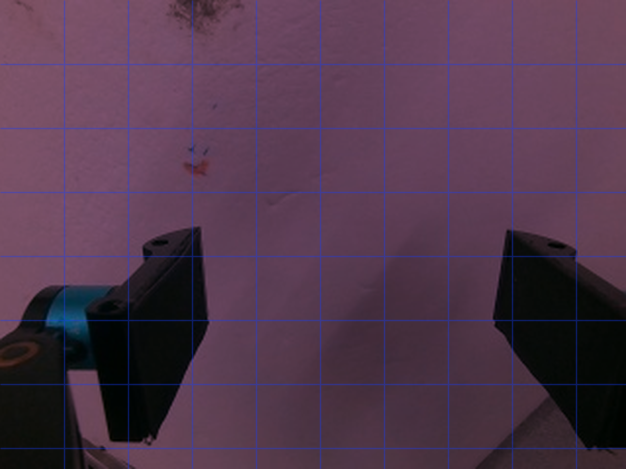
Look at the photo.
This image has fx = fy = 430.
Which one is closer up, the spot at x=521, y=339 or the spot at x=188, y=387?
The spot at x=521, y=339
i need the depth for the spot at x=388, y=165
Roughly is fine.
Approx. 137mm
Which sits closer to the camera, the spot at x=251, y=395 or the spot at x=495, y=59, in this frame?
The spot at x=495, y=59
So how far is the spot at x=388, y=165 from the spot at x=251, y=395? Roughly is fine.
Approx. 102mm
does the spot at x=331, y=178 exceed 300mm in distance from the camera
No
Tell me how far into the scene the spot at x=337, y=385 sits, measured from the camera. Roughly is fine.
Approx. 158mm
